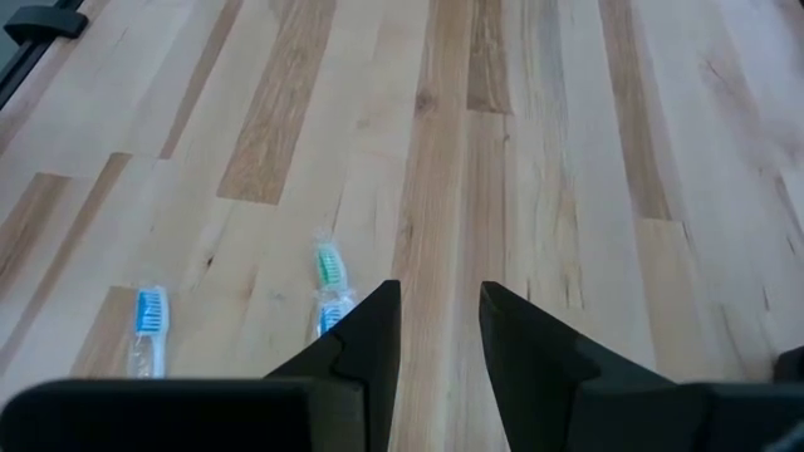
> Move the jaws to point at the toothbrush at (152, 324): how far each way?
0.157 m to the left, 0.081 m down.
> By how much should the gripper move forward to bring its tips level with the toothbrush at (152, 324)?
About 0.106 m.
